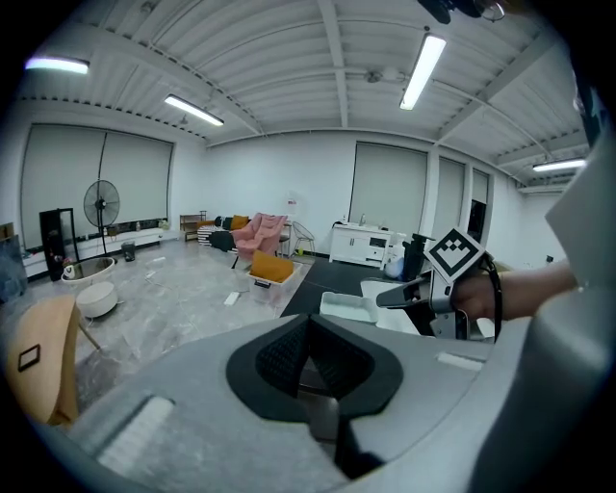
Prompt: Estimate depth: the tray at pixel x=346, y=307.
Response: Around 0.30 m.

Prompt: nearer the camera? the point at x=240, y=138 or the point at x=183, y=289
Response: The point at x=183, y=289.

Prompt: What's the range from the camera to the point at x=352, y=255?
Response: Around 2.52 m.

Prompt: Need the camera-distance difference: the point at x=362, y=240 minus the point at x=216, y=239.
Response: Around -0.54 m.

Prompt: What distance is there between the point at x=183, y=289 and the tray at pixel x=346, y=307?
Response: Around 1.93 m.

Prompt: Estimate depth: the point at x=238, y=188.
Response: Around 3.39 m.

